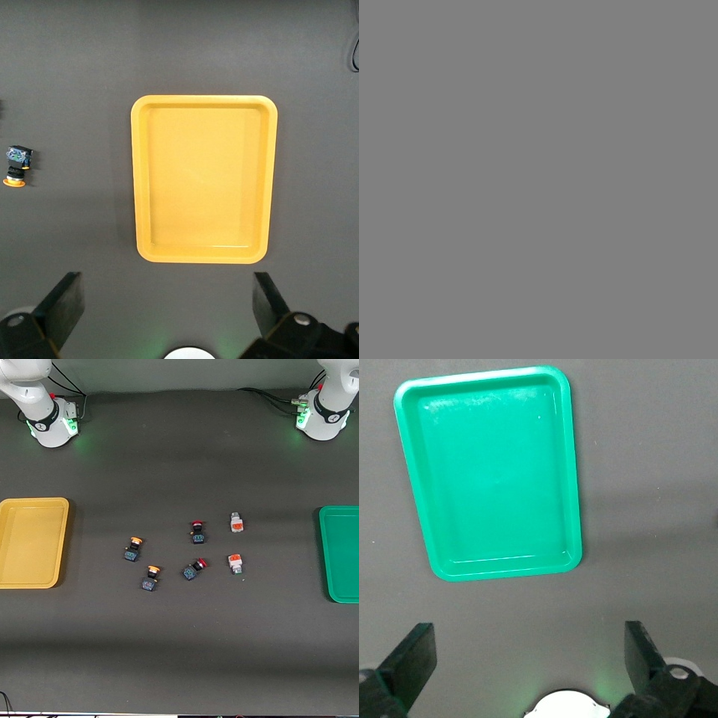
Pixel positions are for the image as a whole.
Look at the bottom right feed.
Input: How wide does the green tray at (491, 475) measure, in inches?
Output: About 10.5 in.
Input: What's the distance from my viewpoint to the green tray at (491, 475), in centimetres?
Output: 54.0 cm or so.
